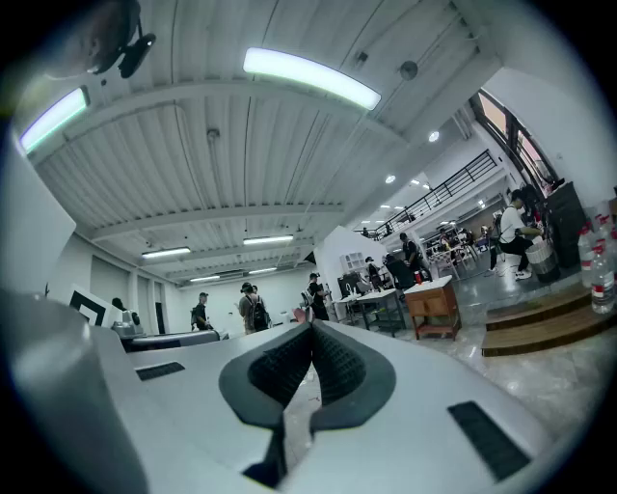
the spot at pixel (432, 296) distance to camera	158 centimeters
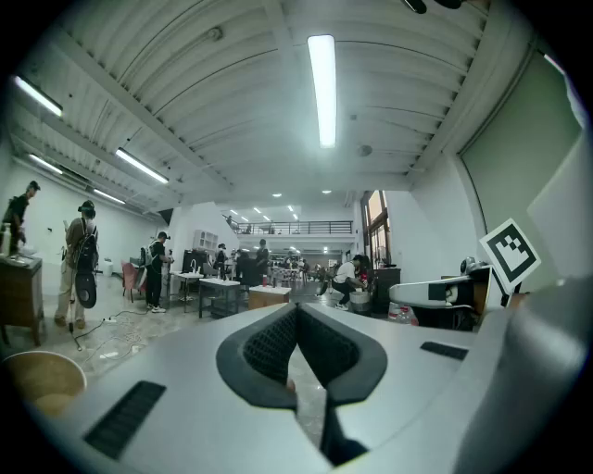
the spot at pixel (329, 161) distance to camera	249 centimeters
